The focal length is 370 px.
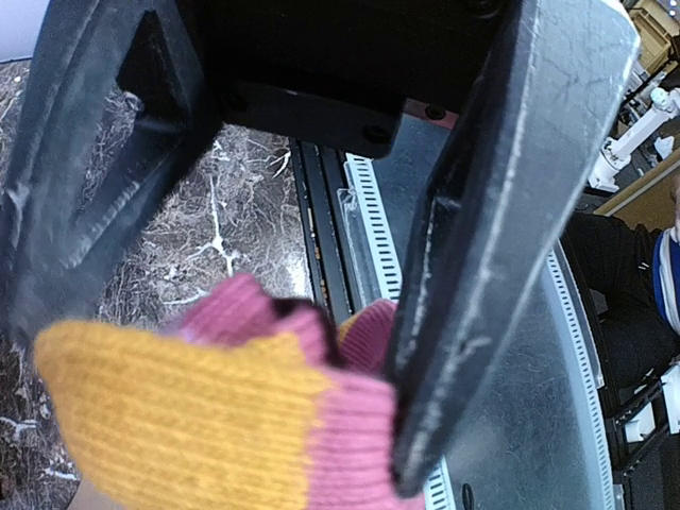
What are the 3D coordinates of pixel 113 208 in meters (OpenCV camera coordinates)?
(-0.042, -0.009, 0.062)

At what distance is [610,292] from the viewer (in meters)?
0.824

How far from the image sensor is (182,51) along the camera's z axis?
0.217 ft

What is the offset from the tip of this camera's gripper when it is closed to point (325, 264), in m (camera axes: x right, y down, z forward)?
(-0.010, -0.044, 0.375)

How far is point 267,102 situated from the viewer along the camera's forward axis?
0.292ft

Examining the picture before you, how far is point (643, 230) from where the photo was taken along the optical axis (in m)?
0.814

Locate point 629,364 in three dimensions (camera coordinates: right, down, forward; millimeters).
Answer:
(676, 246, 609)

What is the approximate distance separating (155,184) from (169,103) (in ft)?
0.063

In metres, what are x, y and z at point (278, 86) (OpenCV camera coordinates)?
(-0.013, -0.042, 0.083)

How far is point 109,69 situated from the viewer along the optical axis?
0.047 m

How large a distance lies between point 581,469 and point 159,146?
2.312 feet

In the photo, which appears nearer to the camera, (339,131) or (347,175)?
(339,131)

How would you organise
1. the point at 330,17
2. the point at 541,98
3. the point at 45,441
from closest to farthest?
the point at 541,98 < the point at 330,17 < the point at 45,441

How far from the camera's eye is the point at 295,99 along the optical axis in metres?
0.085

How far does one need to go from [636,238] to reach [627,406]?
0.549 meters

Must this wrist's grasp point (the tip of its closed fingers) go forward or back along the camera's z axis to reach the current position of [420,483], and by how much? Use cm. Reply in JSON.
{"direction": "back", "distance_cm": 5.0}

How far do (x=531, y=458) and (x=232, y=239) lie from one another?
0.528 meters

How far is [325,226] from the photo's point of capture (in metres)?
0.491

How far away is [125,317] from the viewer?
1.184 feet

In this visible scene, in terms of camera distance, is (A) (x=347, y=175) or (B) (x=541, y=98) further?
(A) (x=347, y=175)

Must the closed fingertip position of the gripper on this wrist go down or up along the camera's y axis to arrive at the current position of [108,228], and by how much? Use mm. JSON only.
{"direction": "up", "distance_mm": 59}

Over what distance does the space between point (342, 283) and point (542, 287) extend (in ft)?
1.245

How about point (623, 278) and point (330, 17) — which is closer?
point (330, 17)

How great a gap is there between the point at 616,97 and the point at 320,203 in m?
0.473

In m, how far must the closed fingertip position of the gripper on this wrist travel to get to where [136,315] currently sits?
0.351

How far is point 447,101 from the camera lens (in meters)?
0.080

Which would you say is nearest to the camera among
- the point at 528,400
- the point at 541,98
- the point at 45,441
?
the point at 541,98
